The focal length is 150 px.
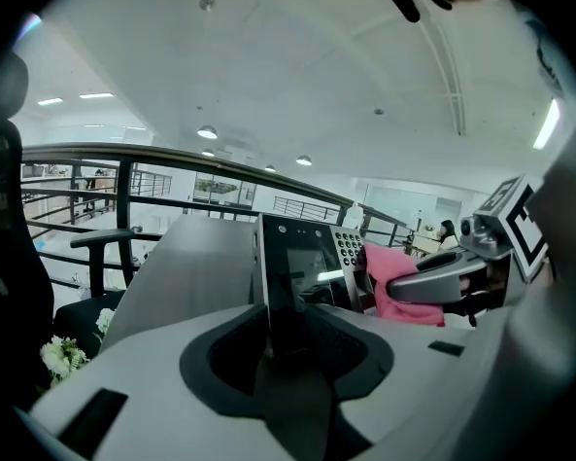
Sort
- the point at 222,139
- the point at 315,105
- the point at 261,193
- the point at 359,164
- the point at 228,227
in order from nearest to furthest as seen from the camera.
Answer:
the point at 228,227
the point at 315,105
the point at 359,164
the point at 222,139
the point at 261,193

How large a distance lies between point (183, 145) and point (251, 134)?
271.7 centimetres

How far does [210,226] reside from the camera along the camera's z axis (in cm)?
48.6

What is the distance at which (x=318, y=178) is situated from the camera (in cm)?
556.7

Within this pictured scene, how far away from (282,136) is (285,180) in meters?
4.903

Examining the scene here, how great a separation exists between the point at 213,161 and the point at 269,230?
625 millimetres

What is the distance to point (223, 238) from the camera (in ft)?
1.379

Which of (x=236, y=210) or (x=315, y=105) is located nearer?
(x=236, y=210)

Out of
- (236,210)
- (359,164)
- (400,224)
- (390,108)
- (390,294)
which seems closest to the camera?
(390,294)

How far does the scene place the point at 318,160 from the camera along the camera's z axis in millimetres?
5017

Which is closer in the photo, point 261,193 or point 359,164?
point 359,164

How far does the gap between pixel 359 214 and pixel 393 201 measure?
210.33 inches

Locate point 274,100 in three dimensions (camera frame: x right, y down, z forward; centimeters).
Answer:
(-34.5, -325.7, 295.2)

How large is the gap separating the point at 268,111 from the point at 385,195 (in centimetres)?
492.5

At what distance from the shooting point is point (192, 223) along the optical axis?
18.26 inches

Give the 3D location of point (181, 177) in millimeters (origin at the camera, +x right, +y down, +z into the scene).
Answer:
(-4613, -2284, 5317)

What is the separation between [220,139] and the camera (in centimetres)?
485.4

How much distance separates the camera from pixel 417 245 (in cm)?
154.3

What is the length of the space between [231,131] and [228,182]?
231.0 centimetres

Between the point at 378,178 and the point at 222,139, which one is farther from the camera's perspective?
the point at 222,139

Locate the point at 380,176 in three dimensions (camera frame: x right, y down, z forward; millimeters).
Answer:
(2534, -1483, 3501)

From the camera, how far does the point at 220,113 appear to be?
136.22 inches

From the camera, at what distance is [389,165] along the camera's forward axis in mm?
3243
